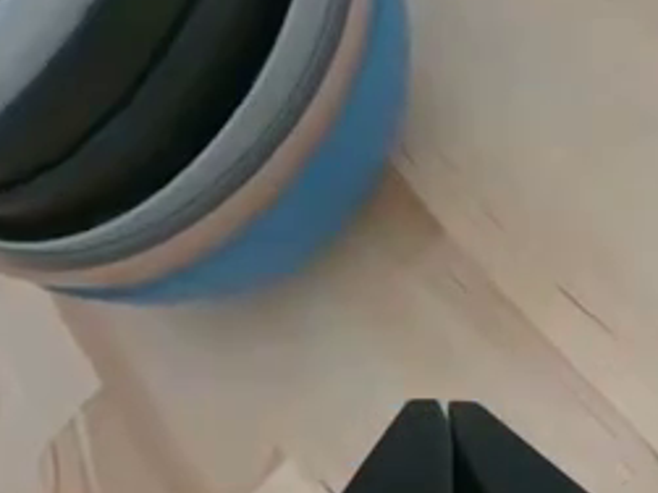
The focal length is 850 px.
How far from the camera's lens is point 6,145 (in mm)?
197

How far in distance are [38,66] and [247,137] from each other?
5.6 cm

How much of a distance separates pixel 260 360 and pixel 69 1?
159mm

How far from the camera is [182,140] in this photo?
21.6 cm

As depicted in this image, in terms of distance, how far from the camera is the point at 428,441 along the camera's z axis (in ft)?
0.30

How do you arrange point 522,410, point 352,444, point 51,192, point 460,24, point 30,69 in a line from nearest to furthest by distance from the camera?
point 30,69 < point 51,192 < point 522,410 < point 352,444 < point 460,24

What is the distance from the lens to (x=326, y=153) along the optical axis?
0.802ft

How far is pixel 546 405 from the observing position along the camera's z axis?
0.835ft

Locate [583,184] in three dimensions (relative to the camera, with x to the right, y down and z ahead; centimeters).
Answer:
(8.1, -2.0, 27.0)

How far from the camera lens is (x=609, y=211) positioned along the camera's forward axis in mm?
263

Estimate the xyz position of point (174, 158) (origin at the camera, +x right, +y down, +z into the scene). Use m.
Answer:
(-0.038, -0.022, 0.217)

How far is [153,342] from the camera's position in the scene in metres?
0.33

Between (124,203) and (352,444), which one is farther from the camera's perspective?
(352,444)

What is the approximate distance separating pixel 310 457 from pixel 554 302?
9.6cm

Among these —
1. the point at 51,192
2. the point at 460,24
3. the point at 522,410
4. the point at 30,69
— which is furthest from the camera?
the point at 460,24

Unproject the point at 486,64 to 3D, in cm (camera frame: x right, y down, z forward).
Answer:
(5.6, -6.4, 30.0)

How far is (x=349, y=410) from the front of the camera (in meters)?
0.28

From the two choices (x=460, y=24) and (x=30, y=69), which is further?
(x=460, y=24)

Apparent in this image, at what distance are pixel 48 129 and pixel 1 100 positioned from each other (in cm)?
1.4

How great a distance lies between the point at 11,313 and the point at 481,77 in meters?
0.22

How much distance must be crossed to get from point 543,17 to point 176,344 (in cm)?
17.9

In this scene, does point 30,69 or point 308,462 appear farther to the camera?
point 308,462

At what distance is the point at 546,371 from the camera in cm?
25.7
